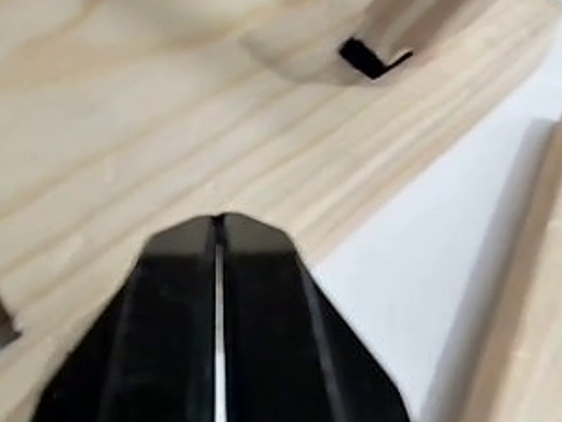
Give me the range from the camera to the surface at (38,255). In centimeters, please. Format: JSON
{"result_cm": 11.1}
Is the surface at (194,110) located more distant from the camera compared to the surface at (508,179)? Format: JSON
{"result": false}
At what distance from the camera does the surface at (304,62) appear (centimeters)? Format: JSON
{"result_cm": 15.1}
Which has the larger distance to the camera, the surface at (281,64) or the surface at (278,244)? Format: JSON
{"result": "surface at (281,64)"}
